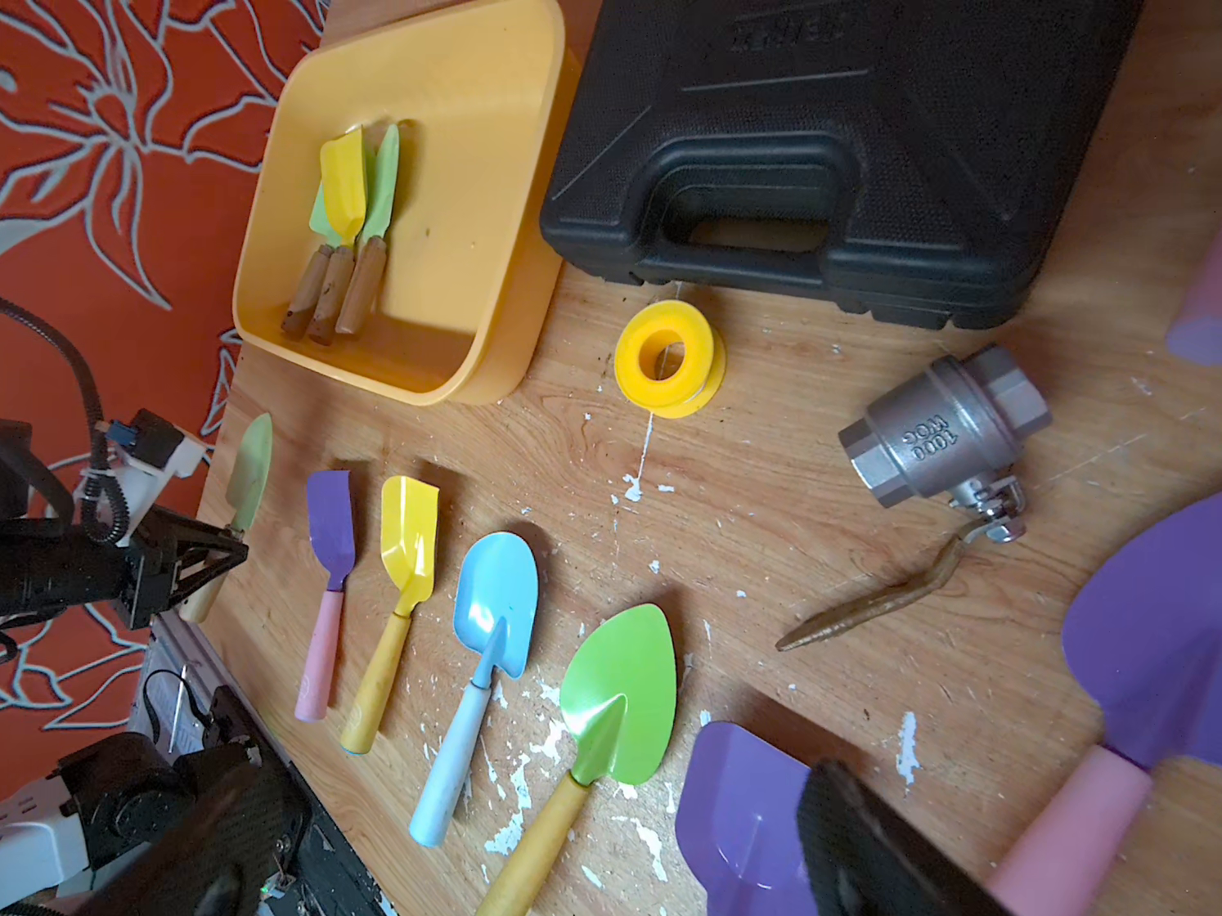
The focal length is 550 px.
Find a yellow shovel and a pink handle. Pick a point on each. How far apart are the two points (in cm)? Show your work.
Yellow shovel: pixel (406, 496), depth ≈ 43.1 cm
Pink handle: pixel (324, 639), depth ≈ 48.3 cm
Difference in the image plane ≈ 14.6 cm
Depth difference = 48.3 − 43.1 = 5.2 cm
Total distance = √(difference in the image plane² + depth difference²) = √(14.6² + 5.2²) = 15.5 cm
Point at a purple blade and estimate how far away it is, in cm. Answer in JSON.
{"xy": [330, 509], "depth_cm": 49.8}
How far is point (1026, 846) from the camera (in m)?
0.203
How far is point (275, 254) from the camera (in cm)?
55.3
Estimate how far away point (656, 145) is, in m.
0.278
